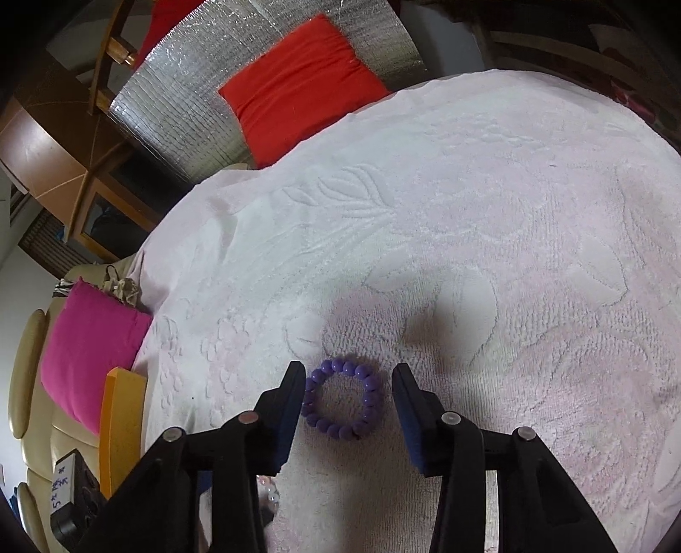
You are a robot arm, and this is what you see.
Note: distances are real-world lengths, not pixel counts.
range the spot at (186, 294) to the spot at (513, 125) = 54.2 cm
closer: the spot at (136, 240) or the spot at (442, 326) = the spot at (442, 326)
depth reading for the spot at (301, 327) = 20.3 cm
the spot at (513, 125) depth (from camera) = 18.8 cm
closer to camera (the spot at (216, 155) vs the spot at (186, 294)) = the spot at (186, 294)
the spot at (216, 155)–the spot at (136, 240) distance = 47.4 cm
